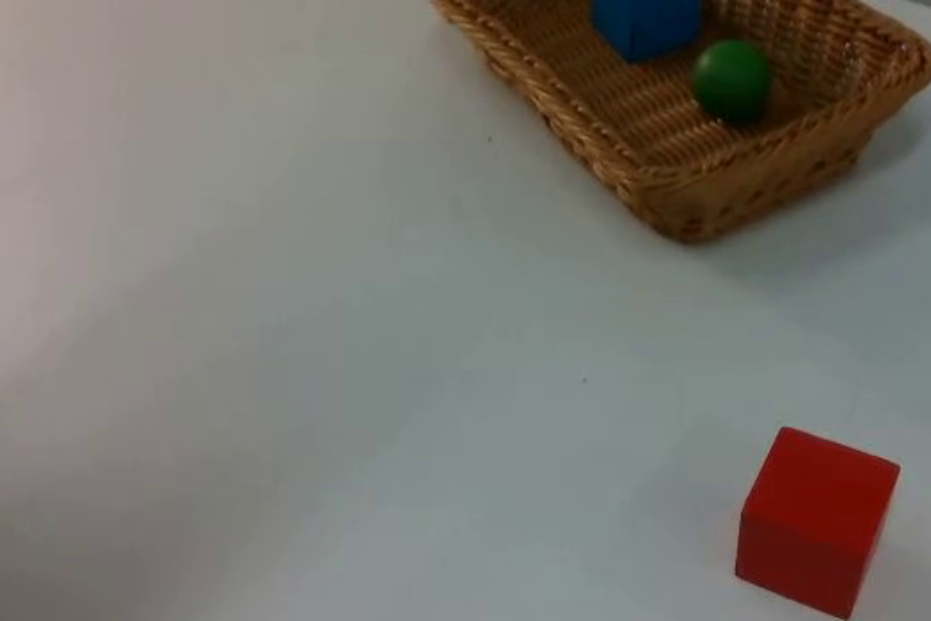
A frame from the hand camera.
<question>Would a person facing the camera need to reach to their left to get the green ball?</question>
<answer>yes</answer>
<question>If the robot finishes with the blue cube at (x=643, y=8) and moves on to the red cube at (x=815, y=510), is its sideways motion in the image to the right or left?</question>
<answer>right</answer>
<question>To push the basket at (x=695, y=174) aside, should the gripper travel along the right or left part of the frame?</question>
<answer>right</answer>
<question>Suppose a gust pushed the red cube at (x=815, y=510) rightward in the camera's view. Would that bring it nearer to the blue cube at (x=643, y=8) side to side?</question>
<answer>no</answer>
